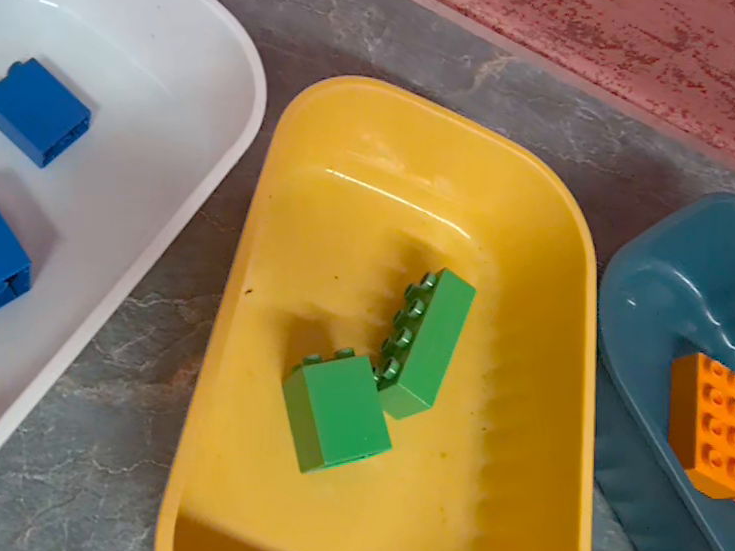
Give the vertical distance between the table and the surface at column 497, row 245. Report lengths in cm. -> 1.6 cm
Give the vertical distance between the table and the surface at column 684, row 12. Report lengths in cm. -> 6.0 cm
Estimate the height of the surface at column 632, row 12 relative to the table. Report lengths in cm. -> 4.3 cm
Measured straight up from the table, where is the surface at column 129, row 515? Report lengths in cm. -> 0.0 cm
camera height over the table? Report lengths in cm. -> 30.3 cm
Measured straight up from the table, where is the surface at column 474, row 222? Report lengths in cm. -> 1.6 cm
